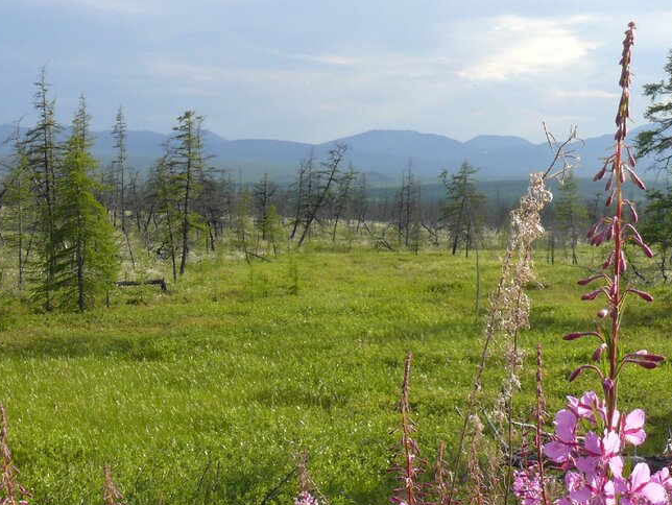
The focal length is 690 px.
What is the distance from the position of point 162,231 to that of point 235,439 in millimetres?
56577

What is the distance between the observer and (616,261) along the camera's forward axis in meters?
1.49

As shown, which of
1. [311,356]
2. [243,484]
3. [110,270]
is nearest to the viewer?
[243,484]

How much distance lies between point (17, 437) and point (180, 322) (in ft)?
50.9

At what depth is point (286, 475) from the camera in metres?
9.65

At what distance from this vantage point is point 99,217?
3217 cm

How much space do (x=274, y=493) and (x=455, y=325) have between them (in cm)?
1610

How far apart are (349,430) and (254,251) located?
45.4 metres

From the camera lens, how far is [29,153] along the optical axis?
36.1 meters

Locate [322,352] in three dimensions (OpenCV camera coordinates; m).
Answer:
(-0.37, 3.04, 20.76)

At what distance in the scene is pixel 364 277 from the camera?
4236 centimetres

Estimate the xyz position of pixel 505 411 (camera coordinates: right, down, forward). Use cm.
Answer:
(56, 53, 221)

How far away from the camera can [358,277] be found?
42.4 m

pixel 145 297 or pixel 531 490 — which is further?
pixel 145 297

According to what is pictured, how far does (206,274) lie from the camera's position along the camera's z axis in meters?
45.1

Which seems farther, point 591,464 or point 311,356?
point 311,356

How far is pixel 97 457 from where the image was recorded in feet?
38.9

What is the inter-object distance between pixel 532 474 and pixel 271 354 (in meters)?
18.1

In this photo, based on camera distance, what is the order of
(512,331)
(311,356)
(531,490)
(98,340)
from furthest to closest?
(98,340)
(311,356)
(531,490)
(512,331)

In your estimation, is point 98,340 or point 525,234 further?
point 98,340

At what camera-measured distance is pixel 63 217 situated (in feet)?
103

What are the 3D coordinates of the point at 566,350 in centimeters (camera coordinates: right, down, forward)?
(696, 296, 2019)

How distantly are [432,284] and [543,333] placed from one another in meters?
13.9
